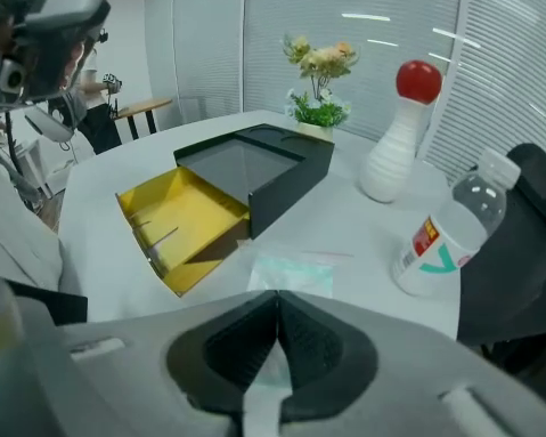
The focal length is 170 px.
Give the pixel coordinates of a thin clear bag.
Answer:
(296,274)

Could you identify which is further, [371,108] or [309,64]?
[371,108]

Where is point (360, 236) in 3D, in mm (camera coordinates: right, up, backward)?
(140, -31, -257)

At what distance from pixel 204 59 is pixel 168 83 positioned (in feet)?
3.16

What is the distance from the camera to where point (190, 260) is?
0.550 ft

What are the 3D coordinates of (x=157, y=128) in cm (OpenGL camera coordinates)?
(-199.8, 151.1, -243.6)

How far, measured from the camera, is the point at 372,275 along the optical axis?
20.8 cm

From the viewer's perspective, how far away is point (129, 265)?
19.8 centimetres

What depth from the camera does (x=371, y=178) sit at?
306mm

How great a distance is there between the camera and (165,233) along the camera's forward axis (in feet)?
0.78

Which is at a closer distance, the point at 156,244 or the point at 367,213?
the point at 156,244

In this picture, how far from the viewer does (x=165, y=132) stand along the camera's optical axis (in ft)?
1.91

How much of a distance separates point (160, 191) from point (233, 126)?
49.0 centimetres

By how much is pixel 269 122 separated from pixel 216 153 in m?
0.52

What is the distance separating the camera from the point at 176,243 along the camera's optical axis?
0.23 m

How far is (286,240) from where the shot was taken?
249 millimetres

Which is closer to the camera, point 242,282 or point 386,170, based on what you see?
point 242,282

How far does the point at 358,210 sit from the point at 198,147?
0.33m
